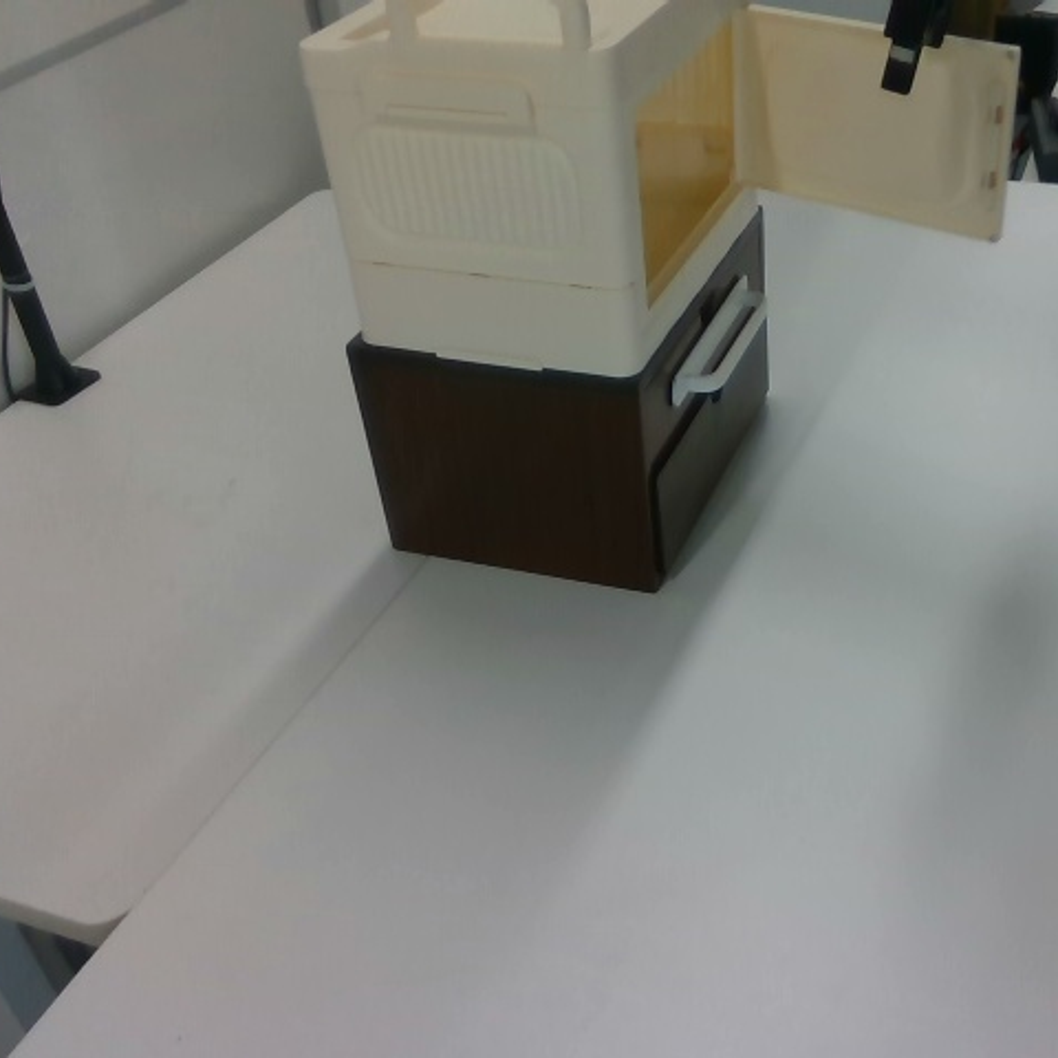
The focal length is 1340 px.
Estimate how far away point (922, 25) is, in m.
0.91
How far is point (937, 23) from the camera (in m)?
1.02
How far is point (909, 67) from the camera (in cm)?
95.5
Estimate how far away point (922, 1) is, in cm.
90.1
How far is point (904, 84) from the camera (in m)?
0.96
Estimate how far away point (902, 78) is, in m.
0.95
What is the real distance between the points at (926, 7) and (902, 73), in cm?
5.8
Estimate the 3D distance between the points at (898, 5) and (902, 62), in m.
0.05
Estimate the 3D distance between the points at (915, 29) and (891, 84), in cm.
5.5
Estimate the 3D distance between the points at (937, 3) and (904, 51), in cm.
3.8
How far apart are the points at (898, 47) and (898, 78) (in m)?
0.02
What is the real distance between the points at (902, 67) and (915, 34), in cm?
3.8
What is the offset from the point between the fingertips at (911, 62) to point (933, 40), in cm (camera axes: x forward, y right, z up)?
2.7, 2.2, 2.6
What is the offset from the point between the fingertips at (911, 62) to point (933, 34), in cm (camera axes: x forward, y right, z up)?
2.4, 2.1, 3.0
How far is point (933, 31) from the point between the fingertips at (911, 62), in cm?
4.4
